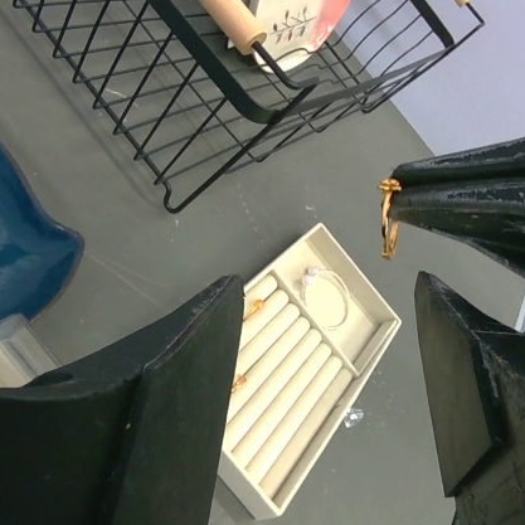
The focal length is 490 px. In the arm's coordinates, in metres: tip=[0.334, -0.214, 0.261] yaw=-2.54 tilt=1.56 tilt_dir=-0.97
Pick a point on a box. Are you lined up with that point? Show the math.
Box: at (290, 402)
Where the gripper would land, going straight down: (100, 454)
Gap right in the image: about 0.129 m
Gap up in the image: about 0.058 m
Image right, in the arm's axes = (cos(yaw), sin(yaw)) = (cos(-2.54), sin(-2.54)) = (-0.824, -0.566)
Image up, in the arm's axes = (-sin(yaw), cos(yaw)) = (0.566, -0.824)
Move = gap right * image right + gap up * image up = 0.129 * (-0.824, -0.566) + 0.058 * (0.566, -0.824) = (-0.073, -0.121) m
Target = tip + move = (0.334, -0.214) + (-0.073, -0.121) = (0.261, -0.335) m
Length of the move = sqrt((-0.073)^2 + (-0.121)^2) = 0.141 m
Lined up (within 0.02 m)? 0.141 >= 0.02, so no
